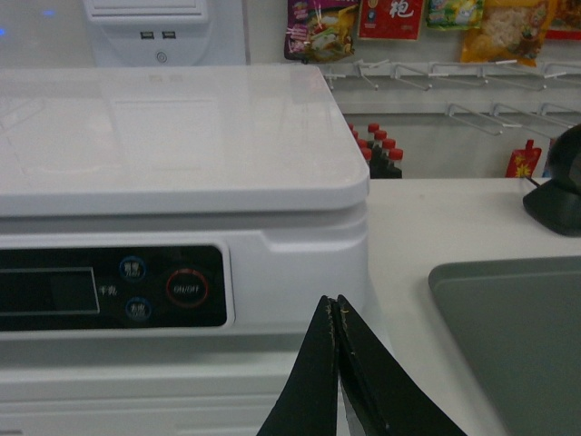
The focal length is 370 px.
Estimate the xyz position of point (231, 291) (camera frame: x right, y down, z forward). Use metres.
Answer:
(-0.029, 0.031, 0.166)

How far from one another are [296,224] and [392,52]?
3.227ft

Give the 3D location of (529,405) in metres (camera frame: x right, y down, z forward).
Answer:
(0.175, 0.137, 0.270)

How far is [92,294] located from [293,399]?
5.23 inches

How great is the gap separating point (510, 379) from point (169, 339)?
0.265 meters

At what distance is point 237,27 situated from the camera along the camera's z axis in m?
0.465

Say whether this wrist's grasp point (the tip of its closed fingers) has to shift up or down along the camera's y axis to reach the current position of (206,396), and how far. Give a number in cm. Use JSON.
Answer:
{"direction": "down", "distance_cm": 7.0}

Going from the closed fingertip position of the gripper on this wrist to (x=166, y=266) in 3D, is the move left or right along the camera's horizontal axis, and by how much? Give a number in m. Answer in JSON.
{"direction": "left", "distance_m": 0.065}

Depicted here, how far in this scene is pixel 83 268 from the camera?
0.522 feet

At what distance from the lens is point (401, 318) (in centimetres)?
35.2

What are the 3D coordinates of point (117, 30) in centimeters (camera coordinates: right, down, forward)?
(-21.5, -23.3, 44.2)

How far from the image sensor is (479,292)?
1.234 feet

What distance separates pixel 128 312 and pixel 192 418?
0.082 m

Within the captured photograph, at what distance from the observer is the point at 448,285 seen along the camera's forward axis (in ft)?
1.260

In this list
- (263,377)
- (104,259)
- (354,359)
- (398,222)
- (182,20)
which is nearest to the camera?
(354,359)

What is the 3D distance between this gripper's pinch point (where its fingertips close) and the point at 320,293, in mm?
75

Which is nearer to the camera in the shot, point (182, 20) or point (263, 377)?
point (263, 377)

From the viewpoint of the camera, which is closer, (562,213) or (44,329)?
(44,329)

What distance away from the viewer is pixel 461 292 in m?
0.376

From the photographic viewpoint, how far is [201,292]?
165mm

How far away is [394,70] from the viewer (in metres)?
1.011

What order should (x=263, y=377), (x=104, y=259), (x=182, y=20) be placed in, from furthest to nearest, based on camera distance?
(x=182, y=20), (x=263, y=377), (x=104, y=259)

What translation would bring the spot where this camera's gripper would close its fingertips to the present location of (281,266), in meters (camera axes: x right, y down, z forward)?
(-0.015, -0.003, 0.067)

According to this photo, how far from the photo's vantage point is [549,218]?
18.99 inches

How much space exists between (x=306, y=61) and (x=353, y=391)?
103.1cm

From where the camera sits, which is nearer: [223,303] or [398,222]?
[223,303]
